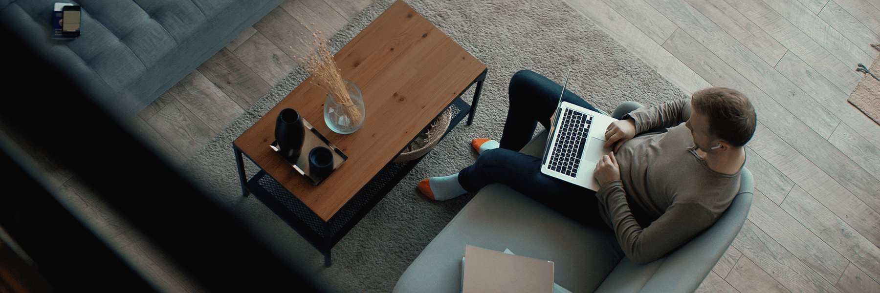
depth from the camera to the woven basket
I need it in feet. about 7.6 feet
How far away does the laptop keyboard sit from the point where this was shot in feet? about 6.6 feet
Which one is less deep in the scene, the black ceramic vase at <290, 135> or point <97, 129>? point <97, 129>
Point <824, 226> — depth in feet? about 8.4 feet
